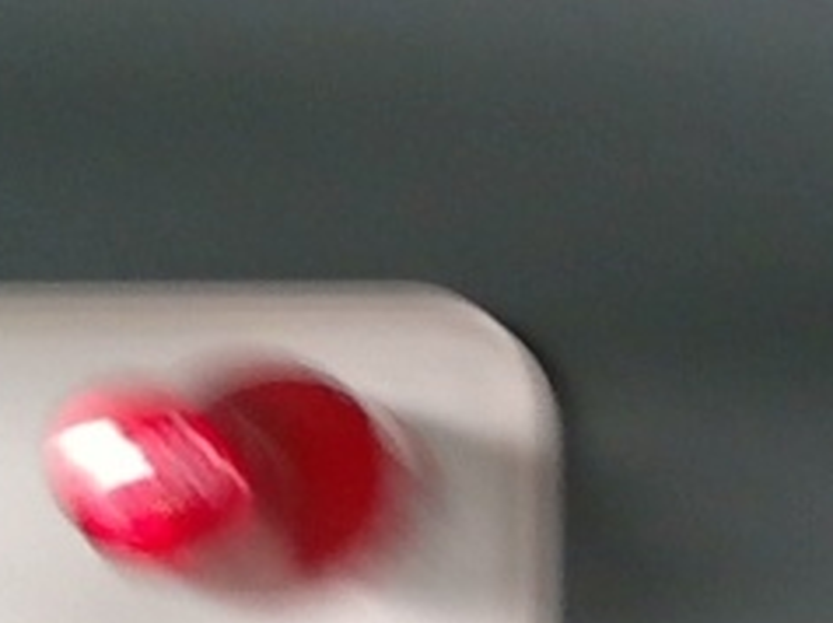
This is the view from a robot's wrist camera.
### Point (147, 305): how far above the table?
Approx. 0.0 cm.

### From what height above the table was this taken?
Approx. 38.7 cm.

